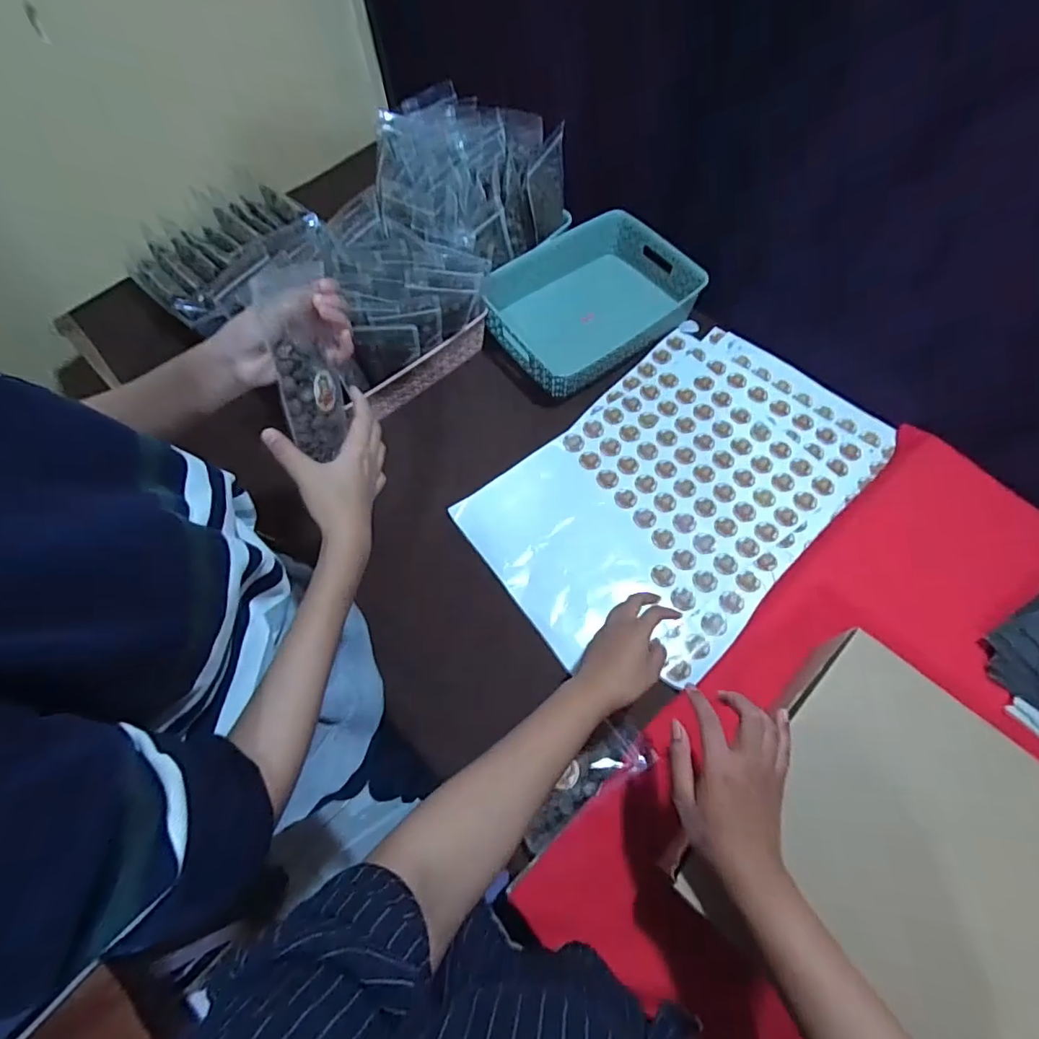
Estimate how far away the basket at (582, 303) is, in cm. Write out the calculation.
Edges: (504, 351), (672, 245)
Real size ≈ 33.1 cm
Size in the image = √((672 − 504)² + (351 − 245)²) = 199 px
Focal length ≈ 520 px
Distance = focal length × real size / size in the image = 520 × 33.1 / 199 = 86.5 cm
